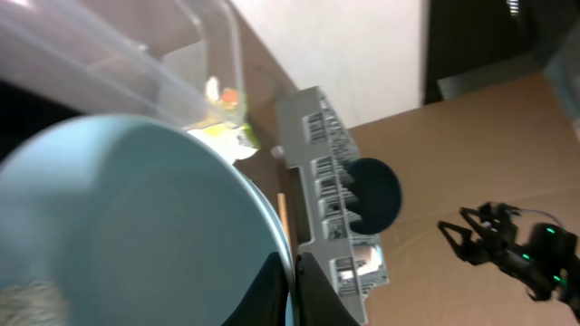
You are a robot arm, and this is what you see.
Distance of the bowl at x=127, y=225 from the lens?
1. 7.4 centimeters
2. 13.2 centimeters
2
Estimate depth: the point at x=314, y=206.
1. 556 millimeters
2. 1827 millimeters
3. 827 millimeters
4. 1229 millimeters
1
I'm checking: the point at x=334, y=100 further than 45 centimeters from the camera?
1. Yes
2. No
1
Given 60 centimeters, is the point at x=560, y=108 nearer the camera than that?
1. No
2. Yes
1
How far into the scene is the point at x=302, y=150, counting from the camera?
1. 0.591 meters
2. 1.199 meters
1
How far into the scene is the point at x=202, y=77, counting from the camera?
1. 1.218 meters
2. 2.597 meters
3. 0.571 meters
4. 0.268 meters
4
